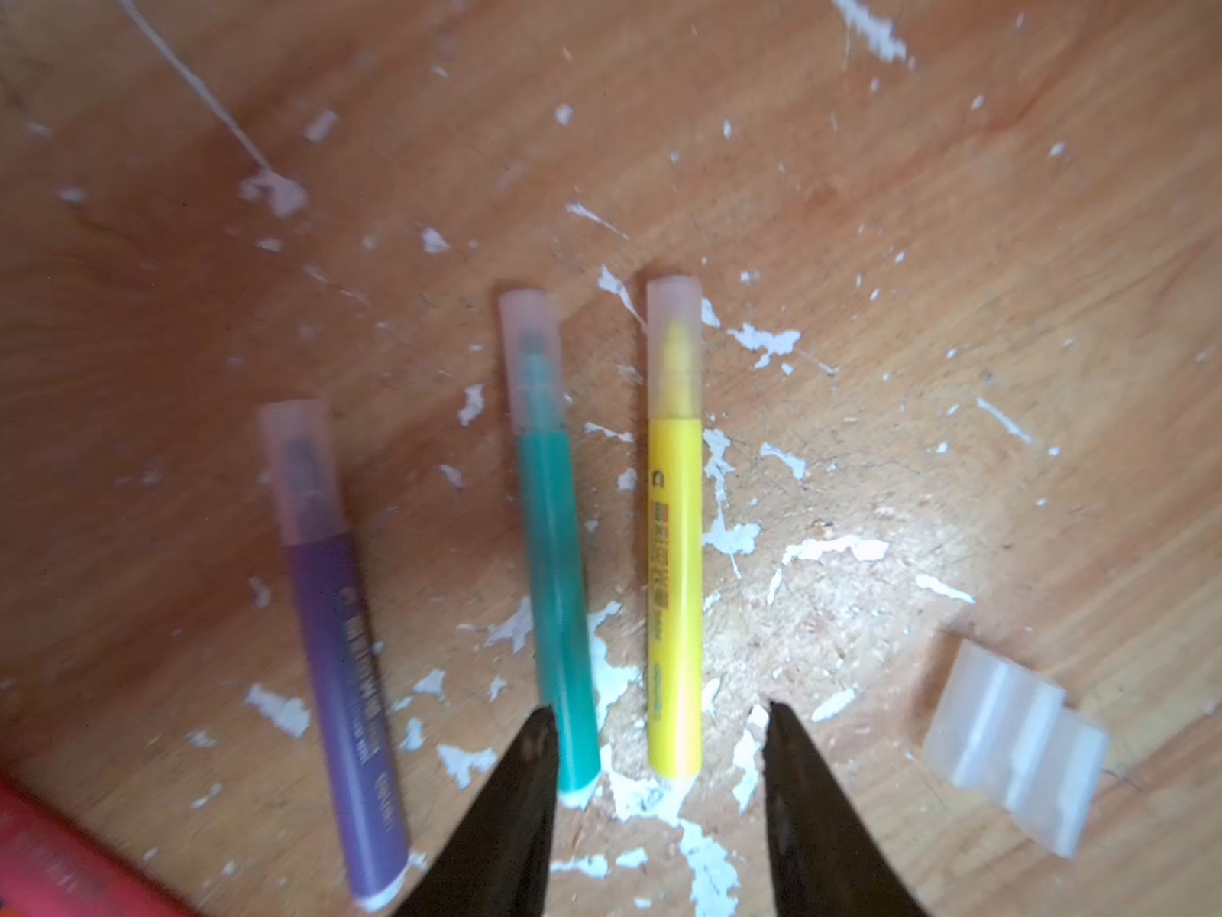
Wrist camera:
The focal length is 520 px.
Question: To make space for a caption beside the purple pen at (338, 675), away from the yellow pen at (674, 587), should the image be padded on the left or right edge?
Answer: left

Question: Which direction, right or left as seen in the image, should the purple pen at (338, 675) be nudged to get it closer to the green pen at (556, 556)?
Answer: right

